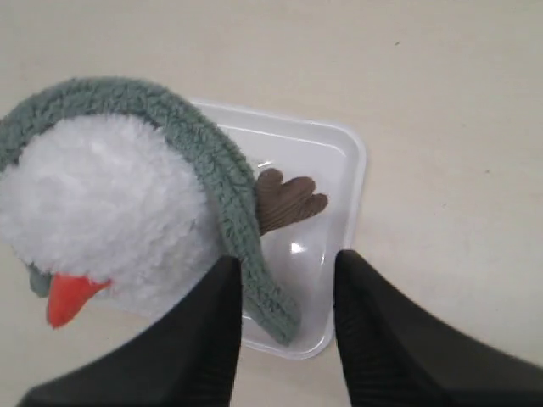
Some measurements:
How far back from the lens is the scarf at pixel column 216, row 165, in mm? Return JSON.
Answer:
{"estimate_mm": 206}
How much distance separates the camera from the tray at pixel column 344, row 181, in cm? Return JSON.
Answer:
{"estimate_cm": 35.7}
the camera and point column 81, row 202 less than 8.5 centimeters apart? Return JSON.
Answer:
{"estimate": false}
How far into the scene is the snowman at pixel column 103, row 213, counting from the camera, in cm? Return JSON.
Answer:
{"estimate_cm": 18.4}
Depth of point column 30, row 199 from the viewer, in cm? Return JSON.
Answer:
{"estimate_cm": 18.5}
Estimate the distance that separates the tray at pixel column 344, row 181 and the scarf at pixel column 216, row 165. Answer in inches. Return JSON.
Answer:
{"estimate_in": 6.9}
